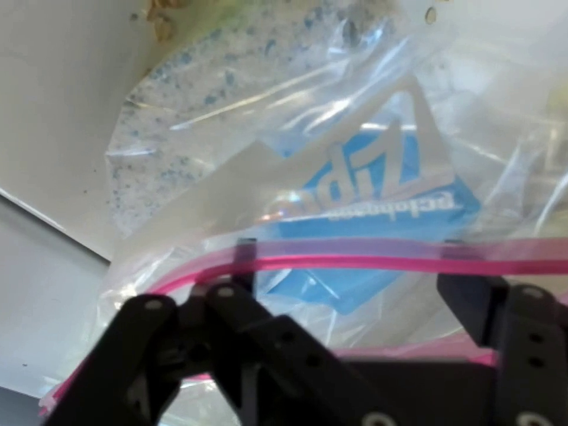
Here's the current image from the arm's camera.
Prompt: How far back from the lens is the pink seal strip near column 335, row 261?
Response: 5.7 in

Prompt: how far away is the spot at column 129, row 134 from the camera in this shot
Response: 7.2 in

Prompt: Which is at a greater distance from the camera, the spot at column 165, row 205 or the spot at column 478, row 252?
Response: The spot at column 165, row 205

